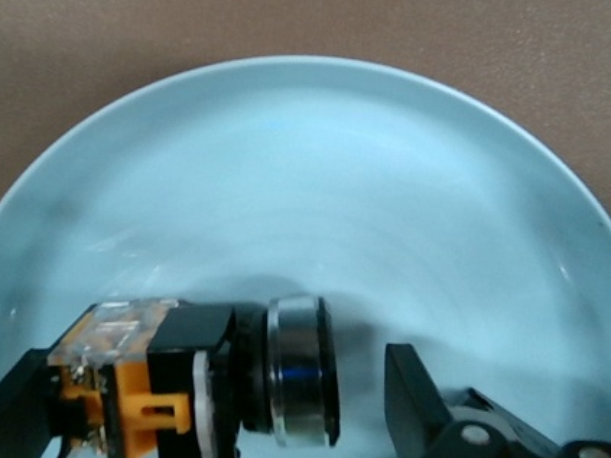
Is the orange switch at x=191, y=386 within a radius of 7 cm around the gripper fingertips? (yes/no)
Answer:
Yes.
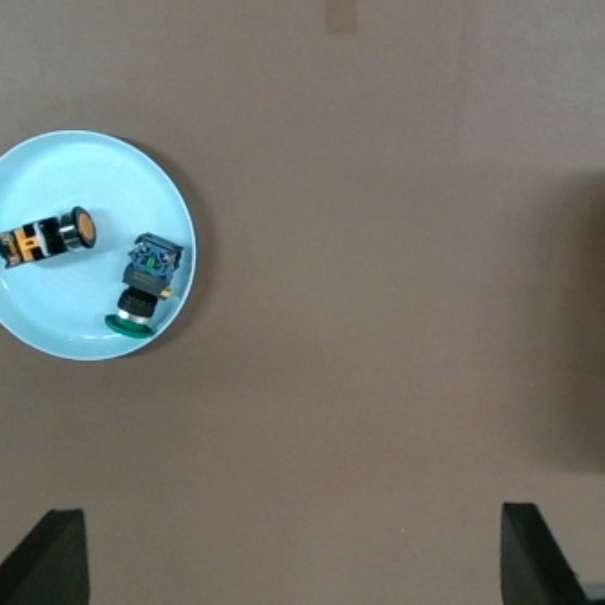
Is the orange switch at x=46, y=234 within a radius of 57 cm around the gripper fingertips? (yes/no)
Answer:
Yes.
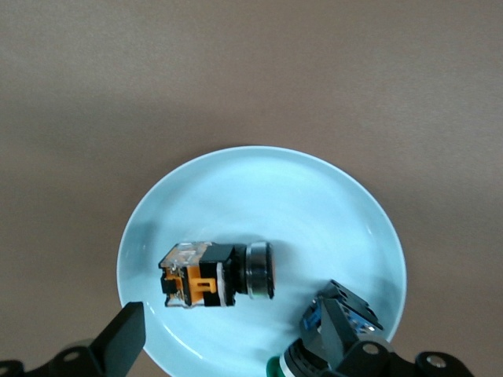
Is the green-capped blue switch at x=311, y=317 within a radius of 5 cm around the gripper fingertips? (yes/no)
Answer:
No.
